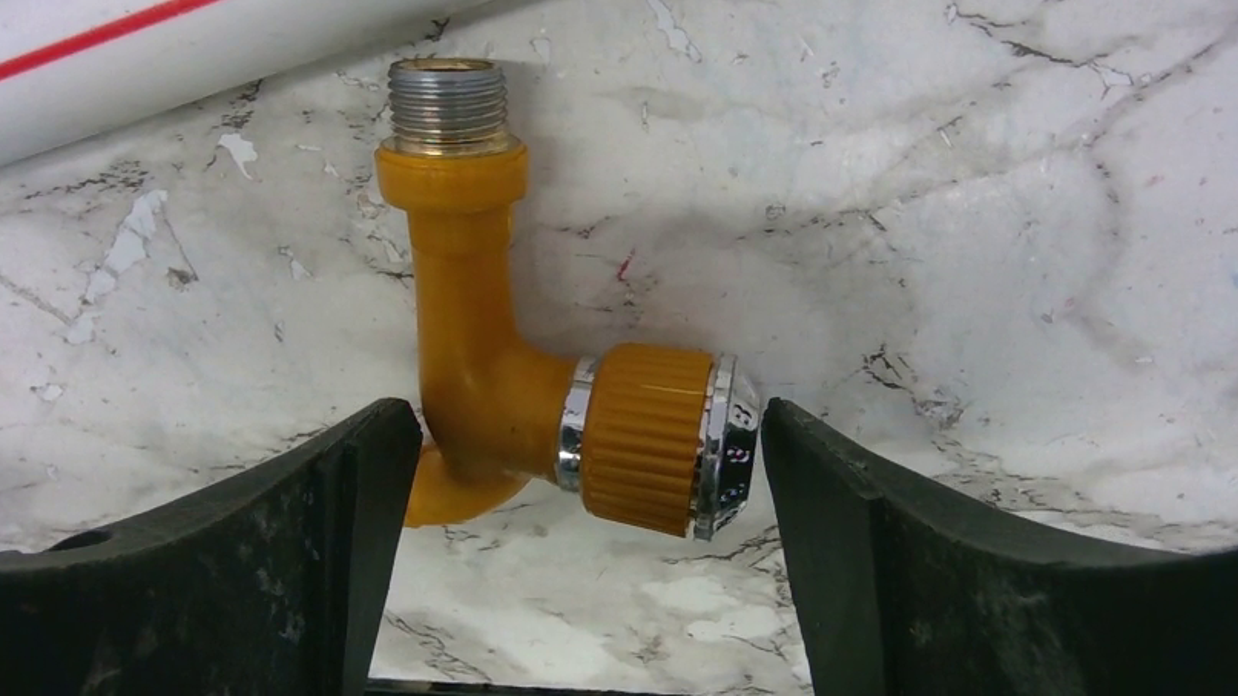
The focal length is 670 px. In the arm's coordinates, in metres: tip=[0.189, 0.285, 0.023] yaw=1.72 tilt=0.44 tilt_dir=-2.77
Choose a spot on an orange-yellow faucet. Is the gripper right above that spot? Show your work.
Orange-yellow faucet: at (628, 423)
Spot straight below the gripper: (587, 416)
Gap right in the image ≈ 0.011 m
Gap up in the image ≈ 0.012 m
Image right, in the arm's axes = (cos(yaw), sin(yaw)) = (cos(1.72), sin(1.72)) = (-0.149, 0.989)
Image up, in the arm's axes = (-sin(yaw), cos(yaw)) = (-0.989, -0.149)
Move = gap right * image right + gap up * image up = 0.011 * (-0.149, 0.989) + 0.012 * (-0.989, -0.149) = (-0.014, 0.009) m
New position = tip + move = (0.189, 0.285) + (-0.014, 0.009) = (0.175, 0.294) m
Distance to move = sqrt((-0.014)^2 + 0.009^2) = 0.017 m
Lined up (within 0.02 m)? 0.017 < 0.02, so yes
